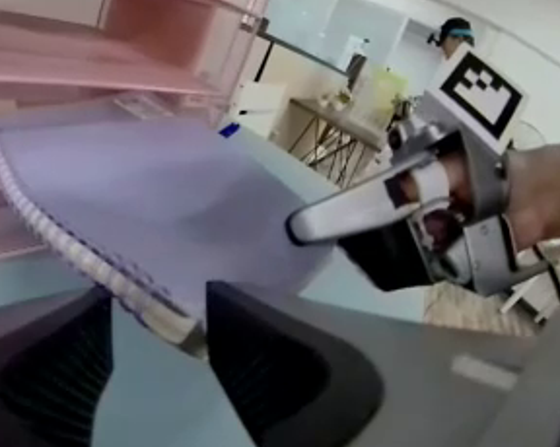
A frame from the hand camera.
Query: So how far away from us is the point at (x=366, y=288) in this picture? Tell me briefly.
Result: 43.8cm or so.
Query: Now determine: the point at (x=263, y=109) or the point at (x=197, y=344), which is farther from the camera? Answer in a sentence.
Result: The point at (x=263, y=109) is the more distant one.
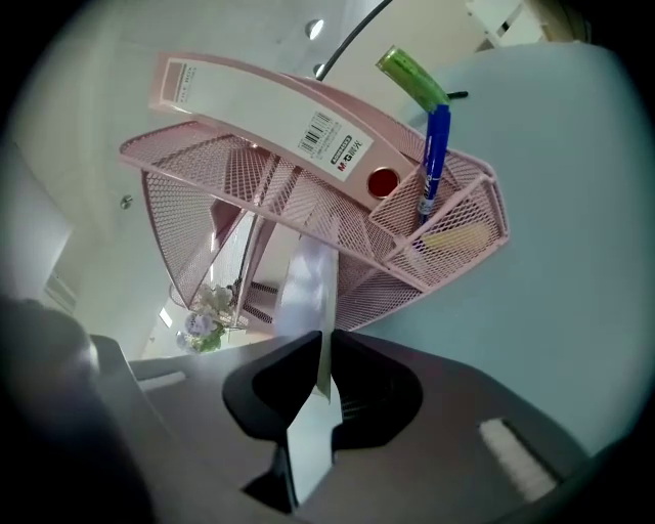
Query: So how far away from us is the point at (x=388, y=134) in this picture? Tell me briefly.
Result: 10.6cm or so.
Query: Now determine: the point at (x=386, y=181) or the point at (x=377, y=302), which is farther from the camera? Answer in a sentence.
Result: The point at (x=377, y=302) is the more distant one.
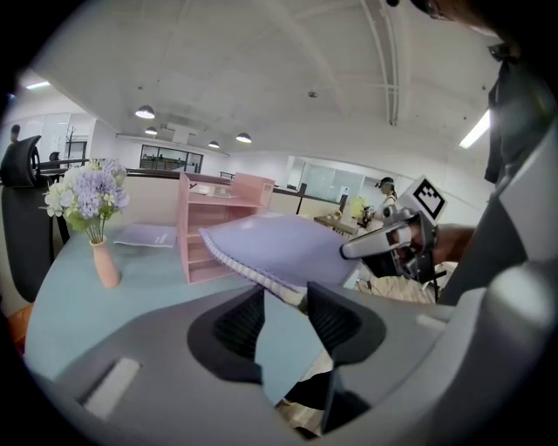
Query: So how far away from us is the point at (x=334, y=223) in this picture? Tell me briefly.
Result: 191.8cm or so.
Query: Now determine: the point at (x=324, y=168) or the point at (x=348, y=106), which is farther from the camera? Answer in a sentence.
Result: The point at (x=324, y=168) is the more distant one.
